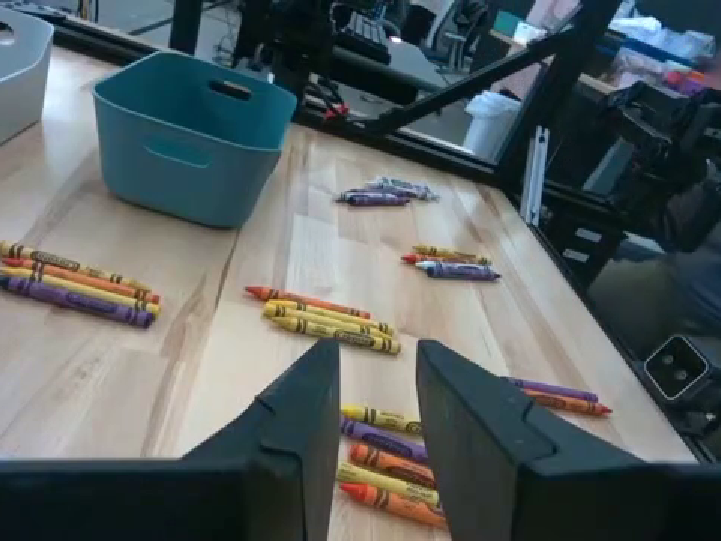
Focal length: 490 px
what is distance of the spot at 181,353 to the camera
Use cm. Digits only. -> 27.2
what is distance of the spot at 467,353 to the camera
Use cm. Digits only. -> 37.2
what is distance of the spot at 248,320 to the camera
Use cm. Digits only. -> 31.5
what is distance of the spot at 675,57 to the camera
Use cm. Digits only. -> 249.9
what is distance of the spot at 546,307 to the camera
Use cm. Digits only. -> 48.5
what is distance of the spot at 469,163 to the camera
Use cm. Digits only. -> 77.9
